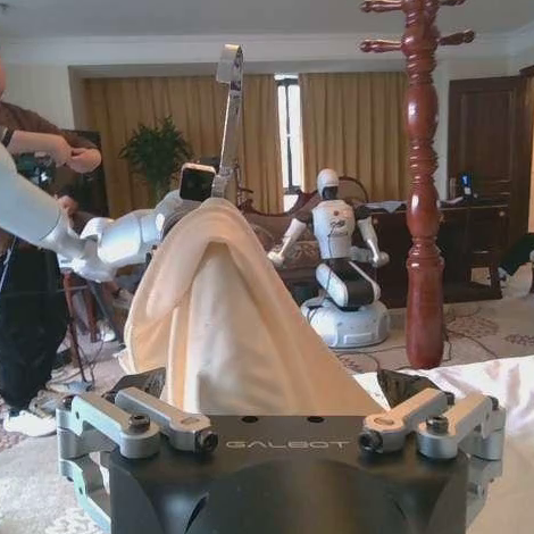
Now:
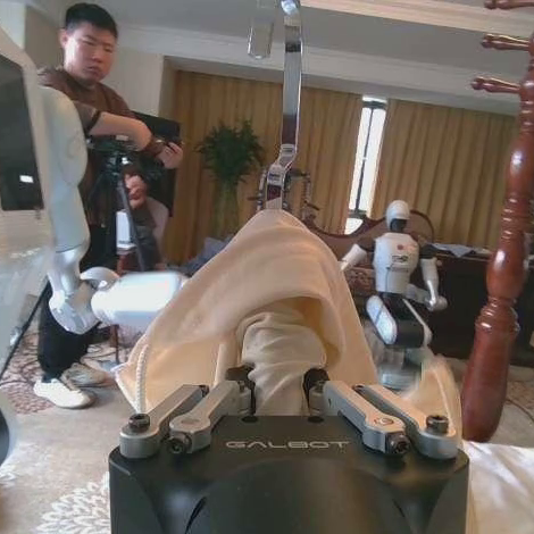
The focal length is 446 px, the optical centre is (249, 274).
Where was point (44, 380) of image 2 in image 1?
[12, 414]
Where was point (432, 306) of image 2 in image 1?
[376, 262]
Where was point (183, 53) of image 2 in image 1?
[88, 61]
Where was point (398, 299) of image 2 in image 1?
[344, 262]
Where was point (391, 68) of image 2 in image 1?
[296, 44]
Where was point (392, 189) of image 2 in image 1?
[320, 160]
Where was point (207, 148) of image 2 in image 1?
[131, 152]
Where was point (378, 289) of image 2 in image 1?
[324, 257]
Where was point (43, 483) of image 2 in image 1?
[33, 513]
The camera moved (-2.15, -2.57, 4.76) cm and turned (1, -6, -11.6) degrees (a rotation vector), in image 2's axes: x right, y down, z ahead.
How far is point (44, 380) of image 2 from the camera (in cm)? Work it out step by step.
Match in image 1: (12, 414)
Lens distortion: small
Without the rotation = (12, 414) rotated by (-1, 6, 11.6) degrees = (45, 371)
Parallax in y = 371 − 380 = -9 px, too small to triangulate
Estimated depth ≈ 203.7 cm
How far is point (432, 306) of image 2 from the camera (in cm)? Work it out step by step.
Match in image 1: (376, 262)
Lens distortion: small
Without the rotation = (376, 262) rotated by (-1, 6, 11.6) degrees = (427, 301)
Parallax in x = 427 − 432 = -5 px, too small to triangulate
Estimated depth ≈ 290.2 cm
